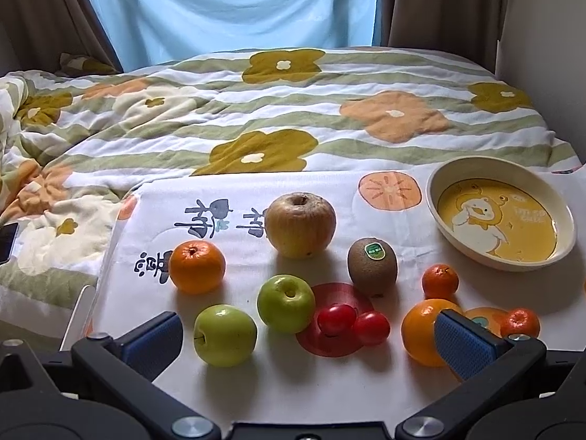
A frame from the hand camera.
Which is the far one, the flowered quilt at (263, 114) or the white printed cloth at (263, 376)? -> flowered quilt
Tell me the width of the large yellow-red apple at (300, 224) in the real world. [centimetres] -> 7.2
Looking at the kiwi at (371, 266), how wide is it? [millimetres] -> 48
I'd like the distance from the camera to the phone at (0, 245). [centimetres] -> 68.8
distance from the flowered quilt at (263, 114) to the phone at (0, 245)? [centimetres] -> 75.3
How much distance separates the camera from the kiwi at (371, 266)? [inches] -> 14.5
